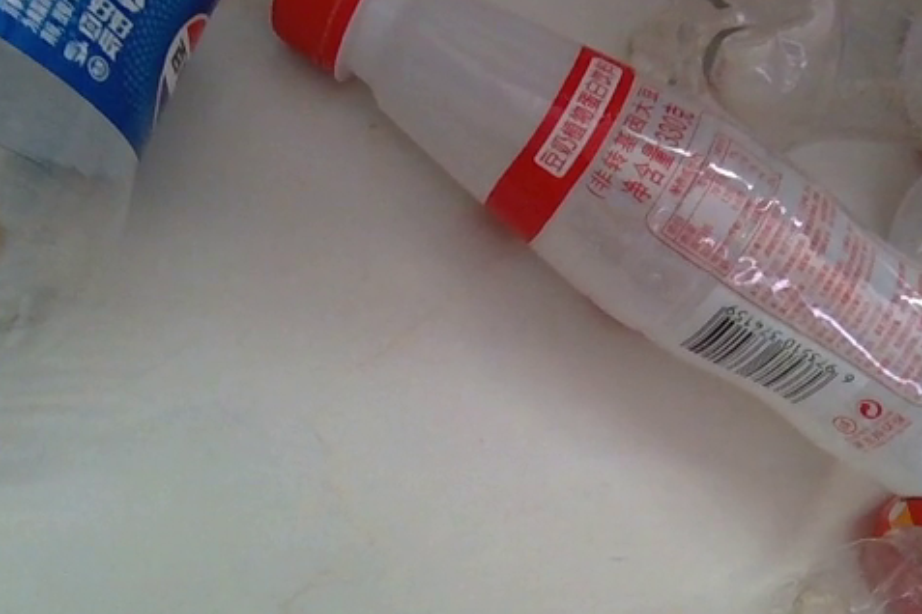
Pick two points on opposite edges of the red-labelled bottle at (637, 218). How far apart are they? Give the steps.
Actual size ~ 4.9 cm
Endpoints: (584, 295), (709, 116)
Size in the image = sqrt((709 - 584)**2 + (295 - 116)**2) = 218 px
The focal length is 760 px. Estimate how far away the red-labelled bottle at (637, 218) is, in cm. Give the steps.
Depth = focal length * actual size / size in the image = 760 * 4.9 / 218 = 17.1 cm
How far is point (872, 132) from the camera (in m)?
0.244
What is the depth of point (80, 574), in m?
0.158
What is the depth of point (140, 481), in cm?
16.4
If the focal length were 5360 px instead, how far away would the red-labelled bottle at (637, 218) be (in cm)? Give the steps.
Depth = focal length * actual size / size in the image = 5360 * 4.9 / 218 = 120.5 cm
